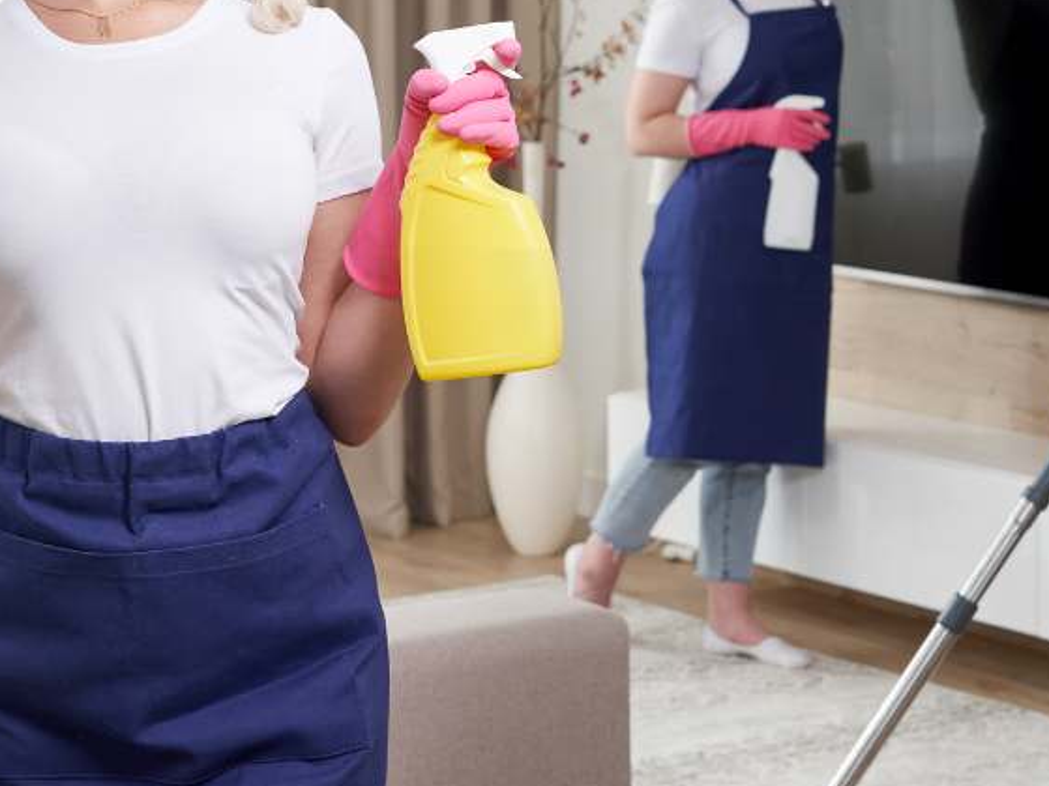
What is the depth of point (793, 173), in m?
4.801
